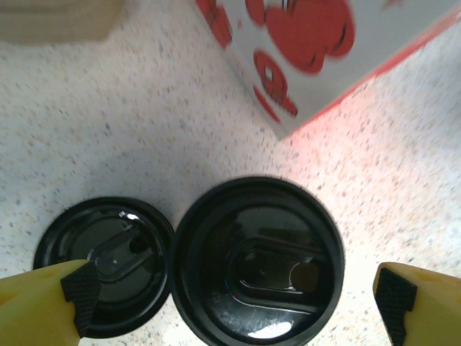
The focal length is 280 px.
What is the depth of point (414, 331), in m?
0.073
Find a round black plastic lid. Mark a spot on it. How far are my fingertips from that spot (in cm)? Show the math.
Where the fingertips would meet: at (234, 275), depth ≈ 9.3 cm
Round black plastic lid: at (124, 234), depth ≈ 19.8 cm
Forward = object depth - fingertip depth = 19.8 - 9.3 = 10.5 cm
Right of the fingertips ≈ -7.6 cm
Down from the fingertips ≈ 1.0 cm
Distance = sqrt(forward^2 + right^2 + down^2) = sqrt(10.5^2 + (-7.6)^2 + 1.0^2) = 13.0 cm
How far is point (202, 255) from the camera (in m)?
0.127
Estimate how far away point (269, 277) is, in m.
0.127
